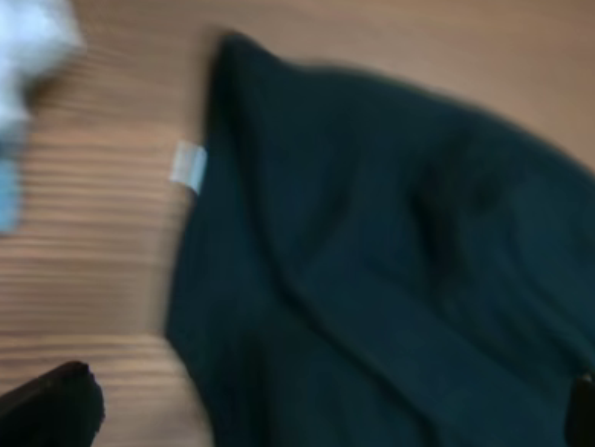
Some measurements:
Looking at pixel (375, 377) and pixel (395, 11), the camera sits closer to pixel (375, 377).
Pixel (124, 305) sits 28 cm from the camera.
The camera's distance to pixel (201, 107) comes out to 31 cm.
As the crow flies, pixel (375, 377) to pixel (172, 282) is 13 cm.
From where the picture was taken, pixel (462, 426) is about 30 cm away.
Pixel (334, 270) lies at roughly 30 cm from the camera.
Looking through the camera, pixel (172, 282) is about 29 cm away.
